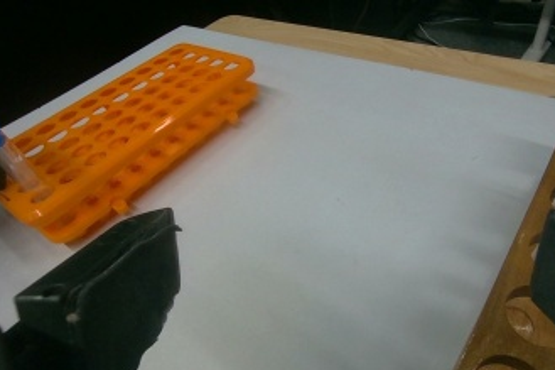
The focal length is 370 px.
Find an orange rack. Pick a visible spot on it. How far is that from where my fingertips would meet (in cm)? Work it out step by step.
Where the fingertips would meet: at (345, 223), depth ≈ 11.2 cm
Orange rack: at (100, 149), depth ≈ 30.1 cm
Ahead = object depth − fingertip depth = 30.1 − 11.2 = 18.9 cm
Right of the fingertips ≈ -18.7 cm
Down from the fingertips ≈ -5.0 cm
Straight-line distance = √(ahead² + right² + down²) = √(18.9² + (-18.7)² + (-5.0)²) = 27.1 cm
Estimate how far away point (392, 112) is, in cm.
35.8
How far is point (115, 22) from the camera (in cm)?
90.1
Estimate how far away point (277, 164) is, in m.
0.331
